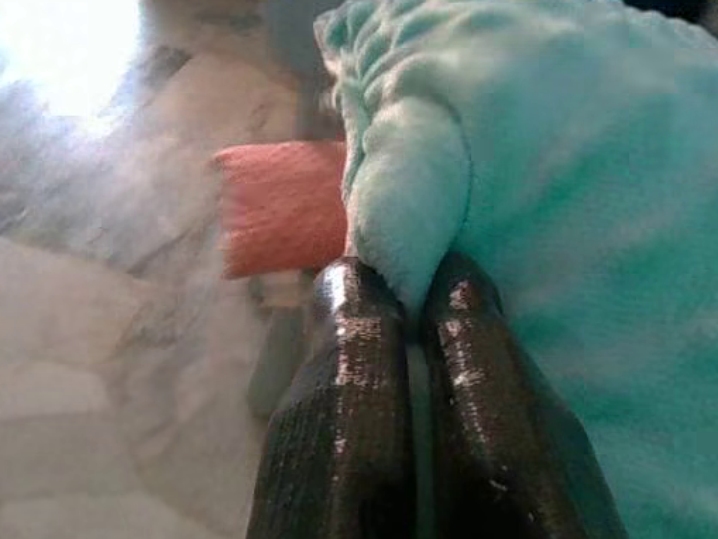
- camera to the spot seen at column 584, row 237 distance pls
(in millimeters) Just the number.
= 101
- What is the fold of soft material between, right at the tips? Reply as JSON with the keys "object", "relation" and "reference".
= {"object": "fold of soft material", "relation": "between", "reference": "dark gripper fingers"}
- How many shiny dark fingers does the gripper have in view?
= Two fingers
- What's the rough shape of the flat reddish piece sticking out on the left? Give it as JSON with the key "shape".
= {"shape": "rectangular"}
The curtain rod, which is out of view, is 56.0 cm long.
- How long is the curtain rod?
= 56.0 cm
